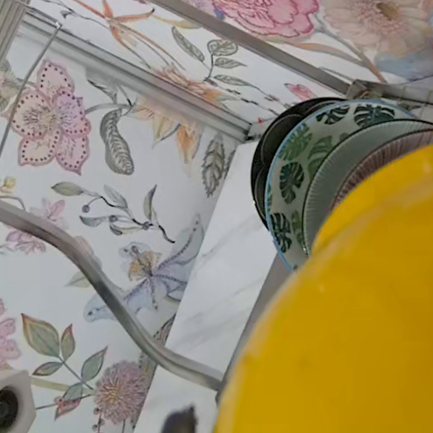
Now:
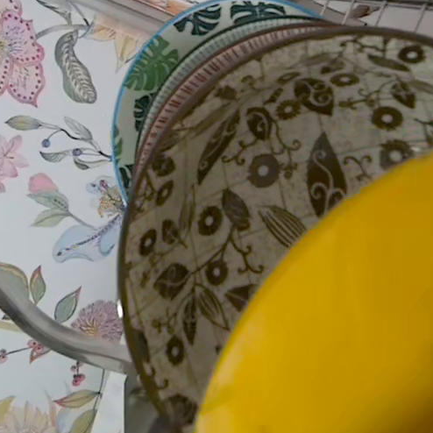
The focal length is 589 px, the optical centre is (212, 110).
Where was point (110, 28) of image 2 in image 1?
[149, 109]
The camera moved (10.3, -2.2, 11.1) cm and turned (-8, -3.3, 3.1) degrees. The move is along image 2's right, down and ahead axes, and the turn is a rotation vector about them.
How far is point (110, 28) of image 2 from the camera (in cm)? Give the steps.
In image 1: (149, 109)
Lens distortion: small, but non-square pixels can throw off triangulation
Depth by eye ≈ 90.6 cm
